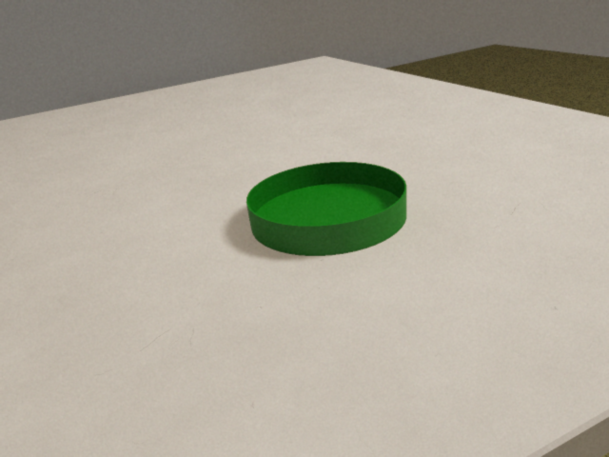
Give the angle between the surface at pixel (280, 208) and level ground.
Roughly 0°.
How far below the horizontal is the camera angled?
Roughly 26°.
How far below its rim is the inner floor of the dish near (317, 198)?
Roughly 2 cm.
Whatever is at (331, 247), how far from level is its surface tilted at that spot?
Roughly 89°.
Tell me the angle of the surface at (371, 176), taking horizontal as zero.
Roughly 89°.
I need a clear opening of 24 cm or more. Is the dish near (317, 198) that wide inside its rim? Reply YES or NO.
NO.
